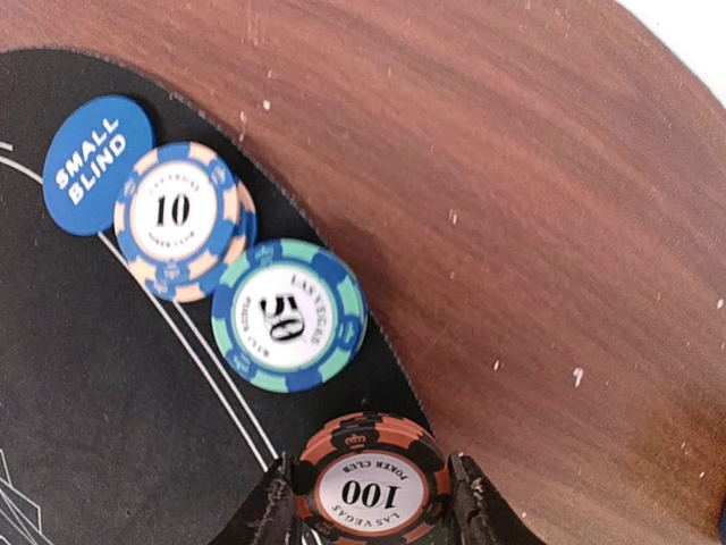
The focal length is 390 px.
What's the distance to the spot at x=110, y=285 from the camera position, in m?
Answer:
0.105
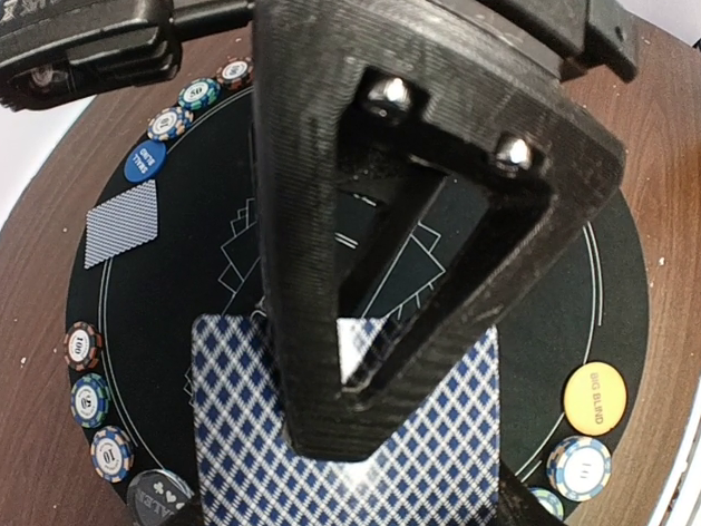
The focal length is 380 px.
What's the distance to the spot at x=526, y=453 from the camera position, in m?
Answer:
0.195
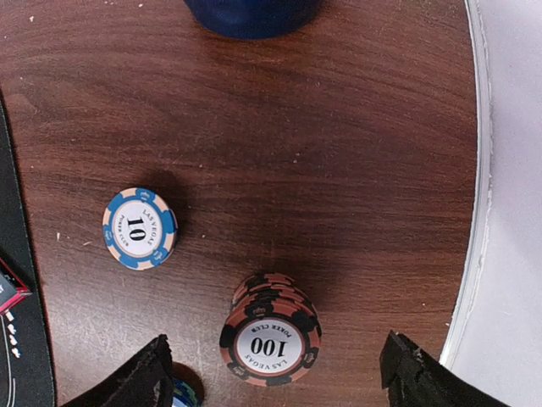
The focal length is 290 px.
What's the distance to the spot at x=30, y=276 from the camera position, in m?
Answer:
0.136
